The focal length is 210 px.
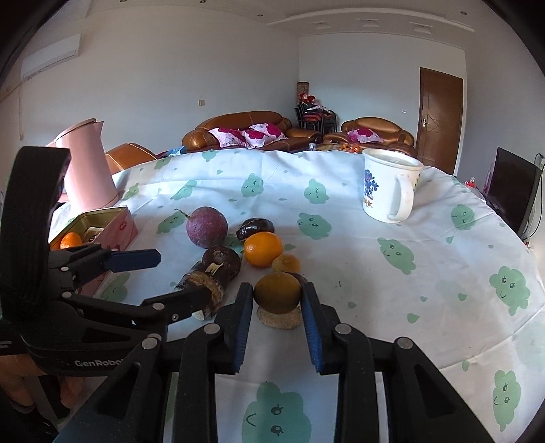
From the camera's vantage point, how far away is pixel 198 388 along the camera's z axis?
4.6cm

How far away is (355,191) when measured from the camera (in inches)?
14.16

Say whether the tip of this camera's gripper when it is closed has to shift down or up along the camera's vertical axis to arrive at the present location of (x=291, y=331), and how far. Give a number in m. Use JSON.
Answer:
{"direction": "down", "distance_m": 0.041}

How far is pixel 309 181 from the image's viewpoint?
1.250 ft

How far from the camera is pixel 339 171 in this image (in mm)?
375

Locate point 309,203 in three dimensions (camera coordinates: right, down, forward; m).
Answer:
(0.057, -0.052, 0.341)

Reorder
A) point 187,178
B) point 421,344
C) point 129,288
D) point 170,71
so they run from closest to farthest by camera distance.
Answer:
1. point 421,344
2. point 129,288
3. point 187,178
4. point 170,71

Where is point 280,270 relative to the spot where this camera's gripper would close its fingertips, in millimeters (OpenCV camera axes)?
(4, -3, 63)

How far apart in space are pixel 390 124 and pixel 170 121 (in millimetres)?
3448

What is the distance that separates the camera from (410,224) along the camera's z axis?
279mm

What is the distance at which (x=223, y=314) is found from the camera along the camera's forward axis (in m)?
0.090

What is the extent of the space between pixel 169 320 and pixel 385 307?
0.176 meters

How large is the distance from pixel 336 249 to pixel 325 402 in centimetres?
16.9

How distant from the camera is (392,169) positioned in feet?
0.778

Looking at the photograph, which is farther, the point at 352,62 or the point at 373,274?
the point at 352,62

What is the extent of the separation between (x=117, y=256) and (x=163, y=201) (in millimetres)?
273

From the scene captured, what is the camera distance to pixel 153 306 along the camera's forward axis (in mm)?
96

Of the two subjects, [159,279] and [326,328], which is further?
[159,279]

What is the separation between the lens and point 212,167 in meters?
0.424

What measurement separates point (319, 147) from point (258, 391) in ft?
7.587

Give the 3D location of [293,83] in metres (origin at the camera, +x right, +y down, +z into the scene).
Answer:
(0.385, -3.228, 3.603)

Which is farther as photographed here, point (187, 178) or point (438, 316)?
point (187, 178)

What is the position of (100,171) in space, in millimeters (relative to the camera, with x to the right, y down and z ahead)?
(-408, -149, 345)

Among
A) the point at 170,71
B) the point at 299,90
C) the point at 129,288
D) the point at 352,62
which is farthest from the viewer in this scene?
the point at 299,90

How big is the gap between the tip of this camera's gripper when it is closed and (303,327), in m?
0.053

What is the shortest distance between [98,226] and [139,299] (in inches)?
9.49

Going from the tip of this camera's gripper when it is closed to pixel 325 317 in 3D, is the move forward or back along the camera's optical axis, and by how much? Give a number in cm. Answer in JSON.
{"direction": "back", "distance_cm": 4.3}
